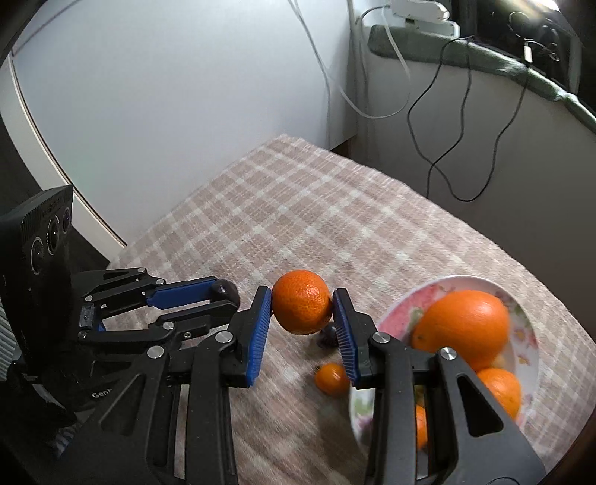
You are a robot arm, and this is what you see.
Operator: How far from the camera would you say the spot at (414, 97) is? Answer in a sentence.
Robot: The depth at the spot at (414, 97) is 380 mm.
Operator: Which object lies further away from the lens, the spot at (440, 77) or the spot at (156, 116)? Answer in a sentence.
Robot: Between the spot at (440, 77) and the spot at (156, 116), the one lying at greater depth is the spot at (440, 77).
Operator: Seen from the camera, which is farther off, the spot at (319, 337) or the spot at (307, 245)? Answer in a sentence.
Robot: Of the two, the spot at (319, 337) and the spot at (307, 245), the farther is the spot at (307, 245).
Operator: How far does the spot at (136, 346) lie from the point of view of this shot? Answer in a sentence.
Robot: From the lens, the spot at (136, 346) is about 90 mm away.
